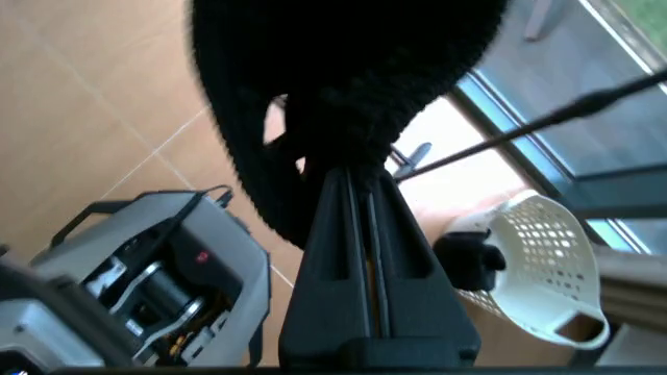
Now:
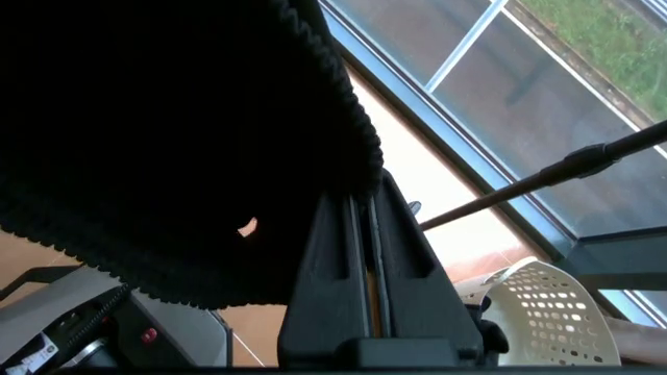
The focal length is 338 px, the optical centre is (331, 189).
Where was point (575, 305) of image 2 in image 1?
[566, 234]
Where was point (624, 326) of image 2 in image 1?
[605, 251]
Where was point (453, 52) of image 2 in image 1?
out of view
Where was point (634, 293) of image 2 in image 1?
[616, 221]
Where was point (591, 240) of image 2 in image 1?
[586, 178]
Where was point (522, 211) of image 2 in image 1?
[525, 152]
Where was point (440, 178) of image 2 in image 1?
[450, 120]
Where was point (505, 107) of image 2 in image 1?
[519, 50]
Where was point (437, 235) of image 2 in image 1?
[444, 175]
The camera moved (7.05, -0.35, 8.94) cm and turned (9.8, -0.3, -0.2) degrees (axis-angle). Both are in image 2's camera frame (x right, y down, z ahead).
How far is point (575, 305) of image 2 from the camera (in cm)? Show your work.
In image 1: (566, 234)
Lens distortion: small
Without the rotation = (566, 234) rotated by (-9.8, 0.3, 0.2) degrees = (578, 296)
Disparity in y = 296 - 305 = -9 px, too small to triangulate
Depth by eye ≈ 96.6 cm
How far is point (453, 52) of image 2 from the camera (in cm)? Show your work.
In image 1: out of view, so can't triangulate
Depth by eye ≈ 108.0 cm
